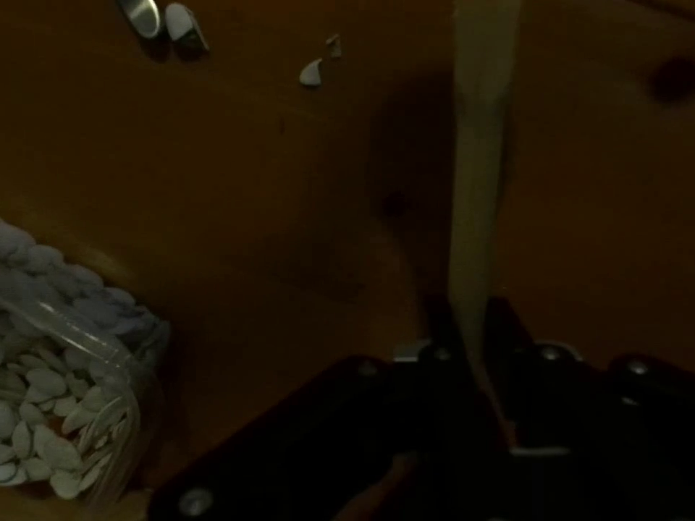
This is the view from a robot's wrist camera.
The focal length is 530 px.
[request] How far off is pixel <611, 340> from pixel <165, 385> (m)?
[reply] 0.223
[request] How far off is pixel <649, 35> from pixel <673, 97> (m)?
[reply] 0.026
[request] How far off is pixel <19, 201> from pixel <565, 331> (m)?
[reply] 0.264
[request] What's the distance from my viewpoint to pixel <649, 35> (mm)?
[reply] 195
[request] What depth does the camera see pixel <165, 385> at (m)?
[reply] 0.284
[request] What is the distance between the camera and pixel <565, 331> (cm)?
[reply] 23.8
